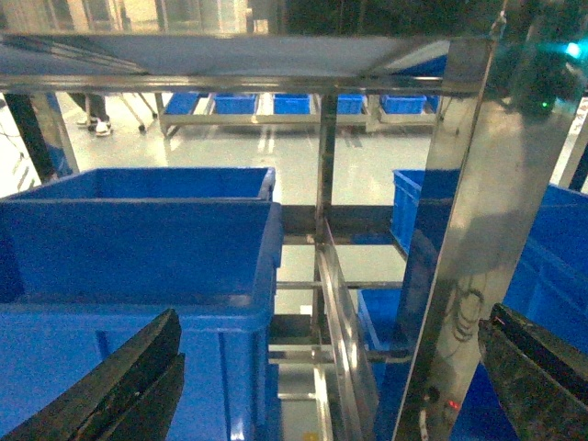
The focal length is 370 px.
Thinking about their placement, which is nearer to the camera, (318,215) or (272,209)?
(272,209)

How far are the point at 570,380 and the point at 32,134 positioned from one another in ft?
3.475

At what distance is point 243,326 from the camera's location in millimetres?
291

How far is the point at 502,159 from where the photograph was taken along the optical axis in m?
0.138

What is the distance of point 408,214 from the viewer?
2.856 feet

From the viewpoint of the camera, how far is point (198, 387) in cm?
32.6

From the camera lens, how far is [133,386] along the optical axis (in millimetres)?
78

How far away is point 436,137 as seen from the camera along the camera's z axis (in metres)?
0.163

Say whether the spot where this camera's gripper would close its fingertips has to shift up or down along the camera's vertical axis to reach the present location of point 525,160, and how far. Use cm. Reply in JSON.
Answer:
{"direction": "up", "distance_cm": 4.8}

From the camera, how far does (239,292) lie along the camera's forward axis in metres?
0.638

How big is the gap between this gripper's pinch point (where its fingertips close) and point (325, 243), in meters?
0.753

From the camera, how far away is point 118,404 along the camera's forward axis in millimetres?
73

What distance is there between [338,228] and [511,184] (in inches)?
33.60

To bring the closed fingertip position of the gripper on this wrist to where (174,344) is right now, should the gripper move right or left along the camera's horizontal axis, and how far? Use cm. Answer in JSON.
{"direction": "left", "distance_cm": 4.2}

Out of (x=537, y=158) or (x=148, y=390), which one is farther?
(x=537, y=158)

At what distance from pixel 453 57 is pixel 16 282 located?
736 millimetres

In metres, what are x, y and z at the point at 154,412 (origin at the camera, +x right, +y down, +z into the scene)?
(-0.034, 0.042, 0.086)

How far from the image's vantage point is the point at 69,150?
939 millimetres

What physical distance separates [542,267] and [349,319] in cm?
27.4

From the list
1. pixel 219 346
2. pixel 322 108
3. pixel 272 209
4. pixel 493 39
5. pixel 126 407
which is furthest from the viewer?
pixel 322 108

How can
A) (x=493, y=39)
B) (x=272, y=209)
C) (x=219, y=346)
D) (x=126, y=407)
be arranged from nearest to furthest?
(x=126, y=407), (x=493, y=39), (x=219, y=346), (x=272, y=209)

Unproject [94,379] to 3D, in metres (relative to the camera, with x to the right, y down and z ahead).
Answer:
(-0.041, 0.030, 0.073)

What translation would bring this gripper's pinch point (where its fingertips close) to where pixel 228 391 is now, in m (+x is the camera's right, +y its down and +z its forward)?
(-0.076, 0.124, 0.234)

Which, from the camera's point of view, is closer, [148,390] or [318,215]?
[148,390]

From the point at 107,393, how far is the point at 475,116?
13.8 cm

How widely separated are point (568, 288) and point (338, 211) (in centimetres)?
66.5

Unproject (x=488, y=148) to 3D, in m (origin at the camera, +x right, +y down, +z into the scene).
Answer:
(0.069, -0.030, 0.137)
